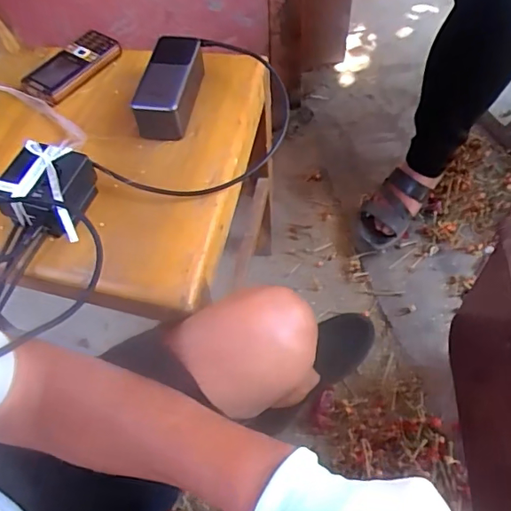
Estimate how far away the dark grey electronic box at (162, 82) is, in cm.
59.2
